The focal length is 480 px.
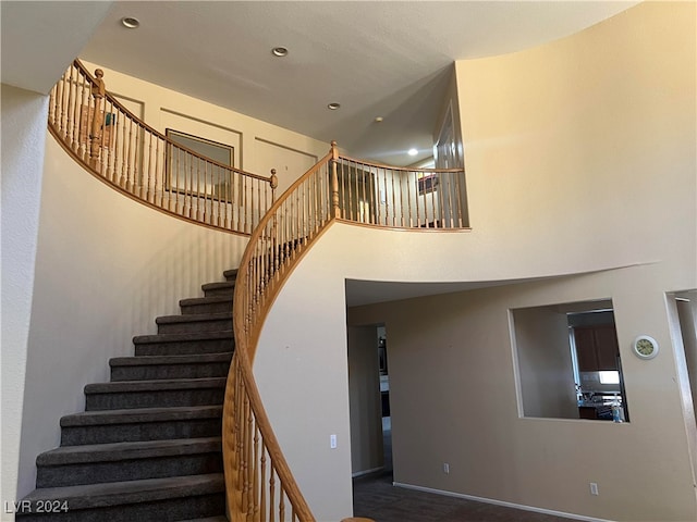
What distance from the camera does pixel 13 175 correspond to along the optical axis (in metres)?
1.58

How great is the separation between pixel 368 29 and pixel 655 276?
405 centimetres

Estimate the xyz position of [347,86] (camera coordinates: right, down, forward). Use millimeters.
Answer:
(-8, -2466, 6750)

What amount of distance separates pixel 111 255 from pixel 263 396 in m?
1.90

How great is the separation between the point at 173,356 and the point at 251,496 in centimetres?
174

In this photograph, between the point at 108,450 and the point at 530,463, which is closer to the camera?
the point at 108,450

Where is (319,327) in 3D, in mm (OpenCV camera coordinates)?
(-280, 650, 4645)

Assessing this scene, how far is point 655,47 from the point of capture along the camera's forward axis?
4945mm

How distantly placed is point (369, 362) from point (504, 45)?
16.8 feet

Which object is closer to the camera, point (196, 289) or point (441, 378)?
point (196, 289)

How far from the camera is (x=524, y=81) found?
19.3ft

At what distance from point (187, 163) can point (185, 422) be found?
4.11 meters

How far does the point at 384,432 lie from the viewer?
35.0 ft

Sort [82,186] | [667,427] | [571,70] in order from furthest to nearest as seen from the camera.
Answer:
[571,70], [667,427], [82,186]

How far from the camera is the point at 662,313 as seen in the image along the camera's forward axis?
468 centimetres

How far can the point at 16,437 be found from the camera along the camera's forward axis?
148 cm

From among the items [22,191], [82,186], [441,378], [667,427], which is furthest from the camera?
[441,378]

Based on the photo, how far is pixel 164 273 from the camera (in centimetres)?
509

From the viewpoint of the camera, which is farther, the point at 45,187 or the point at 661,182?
the point at 661,182

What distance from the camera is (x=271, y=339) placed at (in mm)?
4309

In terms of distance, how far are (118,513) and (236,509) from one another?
0.67 m

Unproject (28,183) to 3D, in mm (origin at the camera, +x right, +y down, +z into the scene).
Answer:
(-1071, -261, 1604)

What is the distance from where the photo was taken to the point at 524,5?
5168 millimetres
